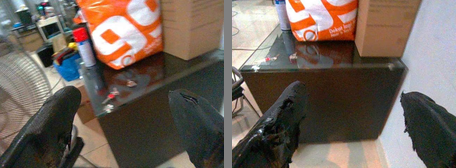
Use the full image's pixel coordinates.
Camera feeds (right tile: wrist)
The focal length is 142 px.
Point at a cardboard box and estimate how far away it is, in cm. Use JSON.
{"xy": [386, 24], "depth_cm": 46.1}
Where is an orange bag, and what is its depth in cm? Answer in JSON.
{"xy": [323, 17], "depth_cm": 55.0}
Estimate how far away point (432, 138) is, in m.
0.07
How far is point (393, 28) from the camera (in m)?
0.47
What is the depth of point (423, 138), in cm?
7.7
